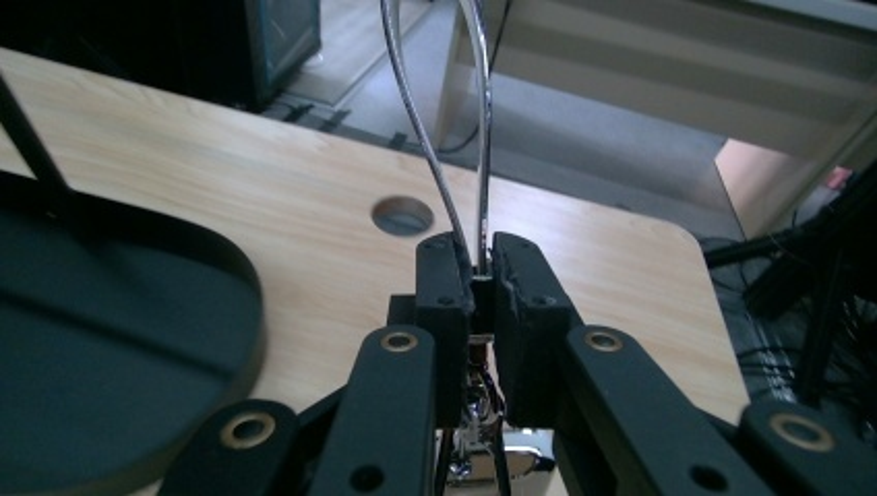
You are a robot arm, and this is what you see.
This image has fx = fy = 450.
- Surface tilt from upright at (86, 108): 90°
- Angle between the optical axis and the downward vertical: 47°
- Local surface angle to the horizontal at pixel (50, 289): 2°
